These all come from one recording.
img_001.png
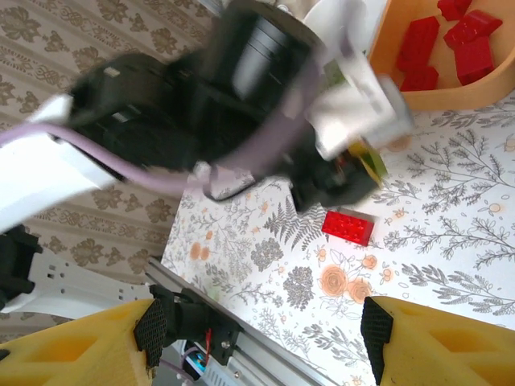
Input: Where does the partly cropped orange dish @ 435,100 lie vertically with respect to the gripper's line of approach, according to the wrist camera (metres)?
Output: I'd say 0.018 m up.
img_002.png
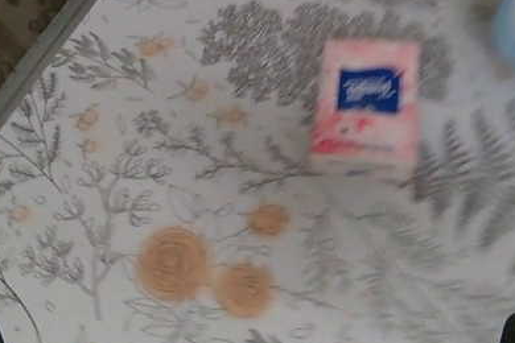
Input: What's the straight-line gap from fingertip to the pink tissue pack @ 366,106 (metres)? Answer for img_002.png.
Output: I estimate 0.192 m.
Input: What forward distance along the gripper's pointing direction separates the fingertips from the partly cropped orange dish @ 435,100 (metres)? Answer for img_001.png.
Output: About 0.286 m.
